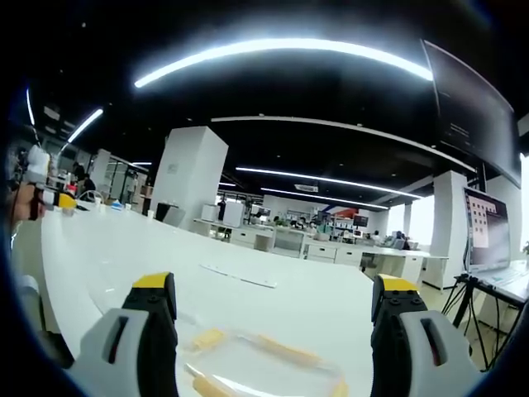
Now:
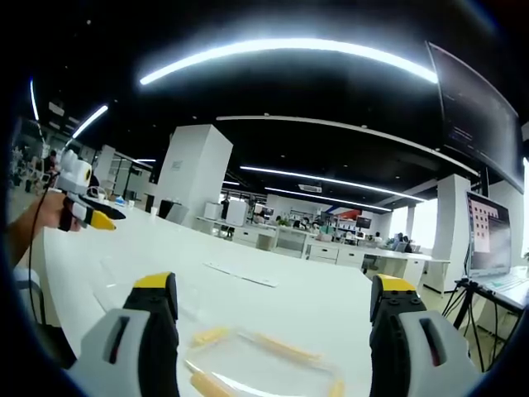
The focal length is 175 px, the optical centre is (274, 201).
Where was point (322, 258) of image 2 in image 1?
[320, 257]
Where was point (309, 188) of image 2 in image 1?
[305, 188]
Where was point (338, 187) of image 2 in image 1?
[334, 186]
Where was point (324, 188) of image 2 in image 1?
[320, 187]
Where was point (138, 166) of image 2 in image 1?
[134, 169]
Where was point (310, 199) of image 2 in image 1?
[307, 199]
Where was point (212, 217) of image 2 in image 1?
[209, 218]
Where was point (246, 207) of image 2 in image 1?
[243, 208]
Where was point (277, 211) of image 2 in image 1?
[274, 211]
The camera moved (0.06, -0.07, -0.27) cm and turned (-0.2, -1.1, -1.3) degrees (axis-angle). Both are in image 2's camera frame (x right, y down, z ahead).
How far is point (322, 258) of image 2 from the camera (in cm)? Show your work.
Match in image 1: (320, 257)
Lens distortion: small
Without the rotation = (320, 257) rotated by (0.2, 1.1, 1.3) degrees = (322, 258)
Shift in x = 322 - 322 = 0 px, too small to triangulate
Depth by eye ≈ 228.4 cm
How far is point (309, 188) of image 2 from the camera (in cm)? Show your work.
Match in image 1: (305, 188)
Lens distortion: small
Without the rotation = (305, 188) rotated by (0.2, 1.1, 1.3) degrees = (309, 188)
Shift in x = 309 - 309 = 0 px, too small to triangulate
Depth by eye ≈ 495.4 cm
